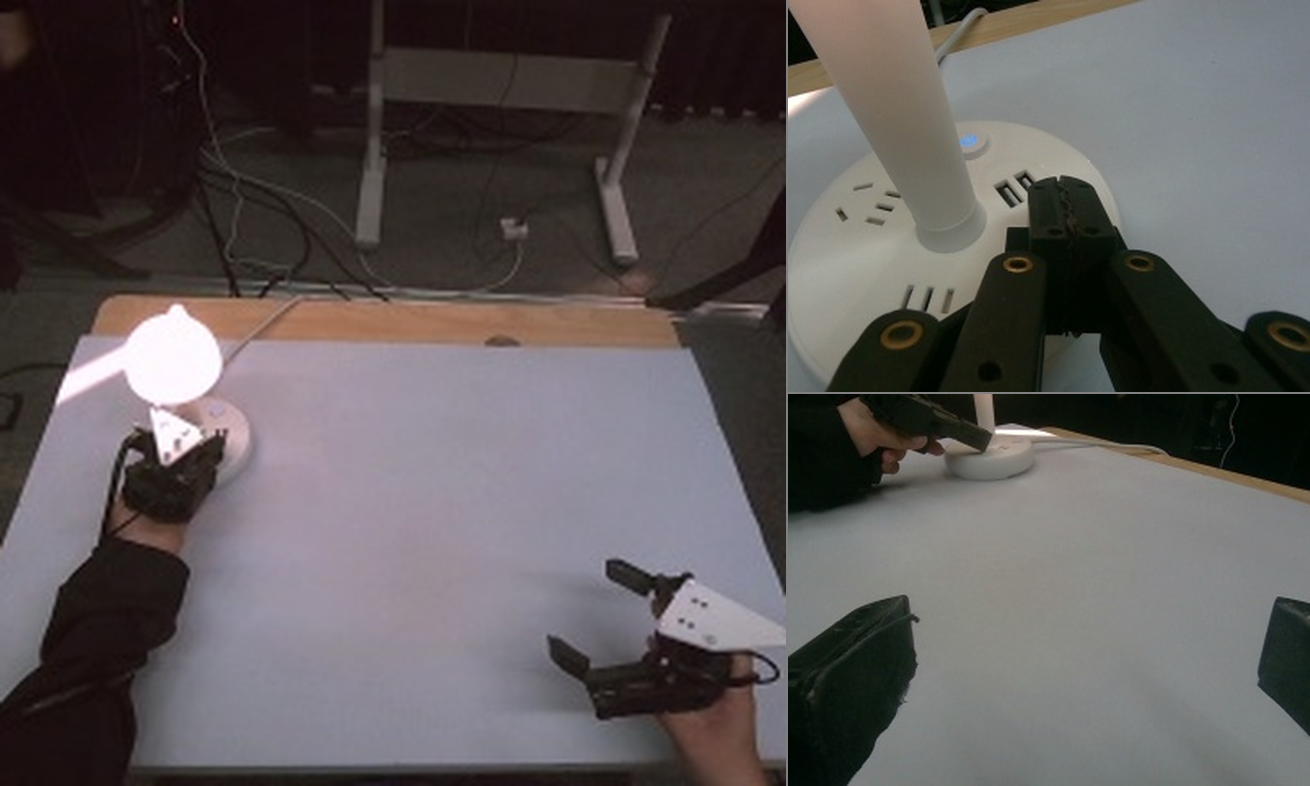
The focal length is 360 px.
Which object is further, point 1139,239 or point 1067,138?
point 1067,138

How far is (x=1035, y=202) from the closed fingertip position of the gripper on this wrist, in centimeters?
2.0

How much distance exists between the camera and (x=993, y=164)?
0.140m

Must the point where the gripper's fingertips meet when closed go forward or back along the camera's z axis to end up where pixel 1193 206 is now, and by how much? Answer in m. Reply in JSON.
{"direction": "forward", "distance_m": 0.047}

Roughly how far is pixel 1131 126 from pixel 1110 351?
0.143 m

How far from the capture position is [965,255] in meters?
0.114

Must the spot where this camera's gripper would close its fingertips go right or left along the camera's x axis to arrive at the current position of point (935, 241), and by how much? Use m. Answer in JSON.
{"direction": "left", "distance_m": 0.038}

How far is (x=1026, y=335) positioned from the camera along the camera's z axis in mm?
55

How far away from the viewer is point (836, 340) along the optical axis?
0.097m

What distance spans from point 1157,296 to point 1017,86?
19.0cm

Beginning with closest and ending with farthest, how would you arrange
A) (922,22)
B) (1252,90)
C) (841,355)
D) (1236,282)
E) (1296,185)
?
(922,22)
(841,355)
(1236,282)
(1296,185)
(1252,90)

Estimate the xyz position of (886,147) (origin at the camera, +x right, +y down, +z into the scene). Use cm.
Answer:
(-4.0, -1.2, 8.3)

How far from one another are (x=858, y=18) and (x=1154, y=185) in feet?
0.459

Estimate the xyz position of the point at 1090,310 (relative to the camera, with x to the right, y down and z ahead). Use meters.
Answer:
(0.010, 0.027, 0.083)

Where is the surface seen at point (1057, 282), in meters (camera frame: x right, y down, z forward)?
(0.002, 0.019, 0.080)

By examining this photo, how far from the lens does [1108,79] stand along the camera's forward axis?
228 mm

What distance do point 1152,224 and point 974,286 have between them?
0.085 meters

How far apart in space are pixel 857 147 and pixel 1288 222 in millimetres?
219

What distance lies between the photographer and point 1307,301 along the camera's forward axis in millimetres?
133

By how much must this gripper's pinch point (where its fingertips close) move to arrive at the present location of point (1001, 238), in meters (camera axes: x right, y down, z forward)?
(-0.018, 0.006, 0.004)

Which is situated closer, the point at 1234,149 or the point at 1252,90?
the point at 1234,149

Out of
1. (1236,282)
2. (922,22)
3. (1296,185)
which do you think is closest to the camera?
(922,22)

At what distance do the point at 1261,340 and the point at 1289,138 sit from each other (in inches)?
6.49

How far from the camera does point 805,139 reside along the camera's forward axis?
0.205 m

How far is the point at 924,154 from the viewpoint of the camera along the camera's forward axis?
87 millimetres

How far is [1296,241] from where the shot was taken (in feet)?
0.487
